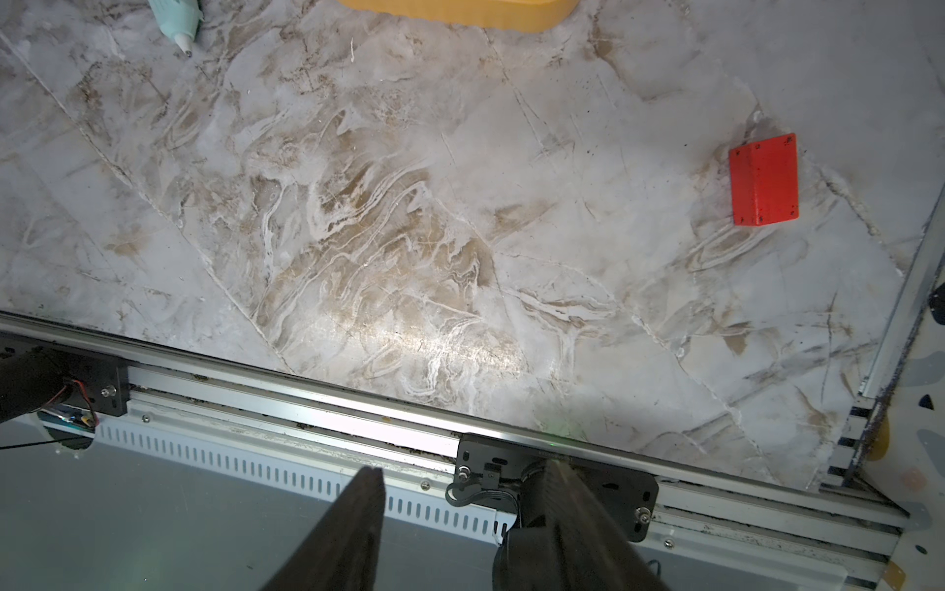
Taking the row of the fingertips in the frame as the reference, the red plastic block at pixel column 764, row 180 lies above it.
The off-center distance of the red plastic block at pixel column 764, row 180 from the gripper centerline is 22.0 centimeters right.
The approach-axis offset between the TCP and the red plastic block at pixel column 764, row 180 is 19.4 centimeters.
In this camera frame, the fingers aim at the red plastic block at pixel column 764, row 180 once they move up.
